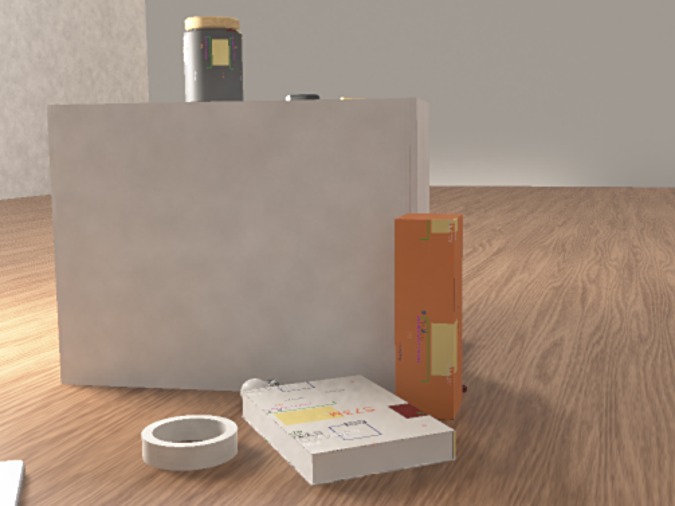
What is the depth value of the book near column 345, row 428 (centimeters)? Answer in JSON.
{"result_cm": 87.0}
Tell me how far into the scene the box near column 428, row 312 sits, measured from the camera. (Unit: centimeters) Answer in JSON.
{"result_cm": 97.6}
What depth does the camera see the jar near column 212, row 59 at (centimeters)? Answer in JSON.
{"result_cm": 118.3}
